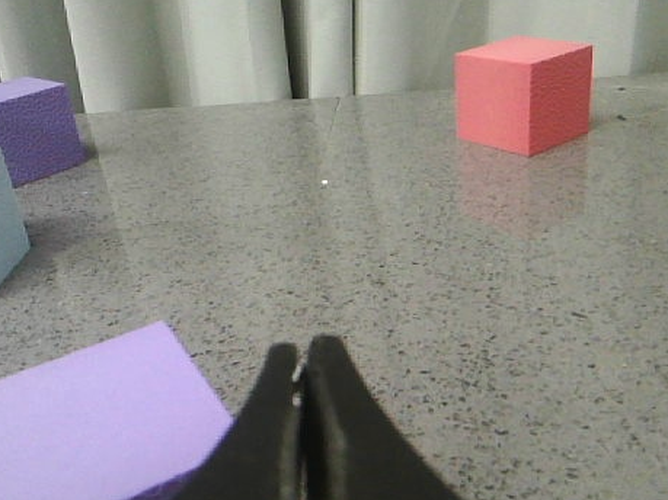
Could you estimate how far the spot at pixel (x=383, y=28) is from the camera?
Around 595 mm.

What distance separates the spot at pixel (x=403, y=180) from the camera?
Close to 436 mm.

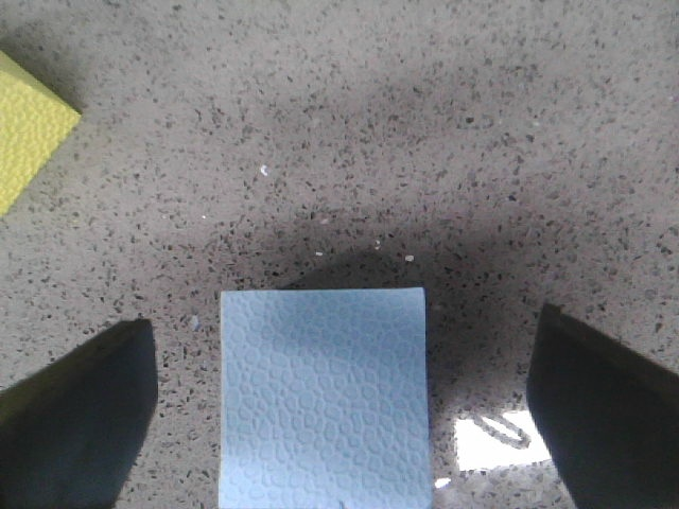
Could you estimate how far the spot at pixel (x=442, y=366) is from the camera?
Around 200 mm.

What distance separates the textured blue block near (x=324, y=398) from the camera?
Close to 145 mm.

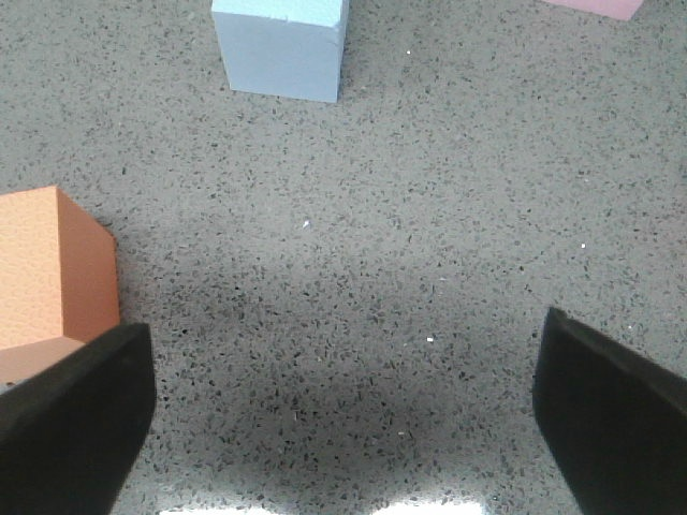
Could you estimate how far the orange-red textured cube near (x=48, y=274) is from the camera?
Around 194 mm.

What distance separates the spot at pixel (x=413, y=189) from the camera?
Close to 278 mm.

